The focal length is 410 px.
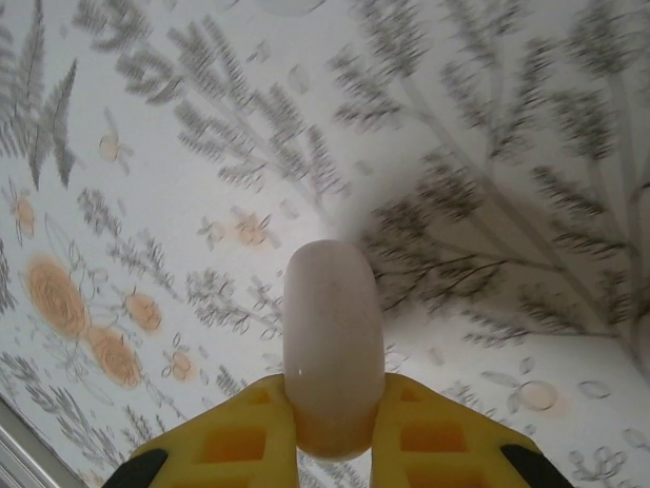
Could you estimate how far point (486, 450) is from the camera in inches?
2.40

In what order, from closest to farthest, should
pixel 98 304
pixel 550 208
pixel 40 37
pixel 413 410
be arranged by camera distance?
pixel 413 410 → pixel 550 208 → pixel 40 37 → pixel 98 304

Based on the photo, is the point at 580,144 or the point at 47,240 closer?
the point at 580,144

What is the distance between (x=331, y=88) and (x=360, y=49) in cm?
1.2

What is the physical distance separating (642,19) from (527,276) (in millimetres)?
58

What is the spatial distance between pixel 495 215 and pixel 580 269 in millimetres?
23

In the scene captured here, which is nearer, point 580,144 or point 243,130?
point 580,144

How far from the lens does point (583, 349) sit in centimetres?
10.2

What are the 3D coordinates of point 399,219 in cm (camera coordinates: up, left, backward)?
(0.7, -2.0, -11.1)

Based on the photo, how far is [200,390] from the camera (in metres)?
0.17

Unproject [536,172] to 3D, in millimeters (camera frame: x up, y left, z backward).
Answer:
(17, -49, -94)

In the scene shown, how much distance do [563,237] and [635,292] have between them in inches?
0.79

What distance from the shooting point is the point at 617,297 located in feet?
0.31

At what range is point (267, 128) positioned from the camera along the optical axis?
0.12 meters

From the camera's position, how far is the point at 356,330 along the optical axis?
7.6cm

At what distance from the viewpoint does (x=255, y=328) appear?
0.15 m

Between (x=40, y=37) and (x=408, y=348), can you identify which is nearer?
(x=408, y=348)

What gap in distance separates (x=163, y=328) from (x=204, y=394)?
3.2cm

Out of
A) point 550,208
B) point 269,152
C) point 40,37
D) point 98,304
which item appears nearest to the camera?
point 550,208

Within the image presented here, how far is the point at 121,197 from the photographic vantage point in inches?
6.04

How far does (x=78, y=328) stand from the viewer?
0.635ft

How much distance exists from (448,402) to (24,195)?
19.2cm

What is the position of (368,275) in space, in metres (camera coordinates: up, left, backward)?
(-0.007, -0.009, -0.086)
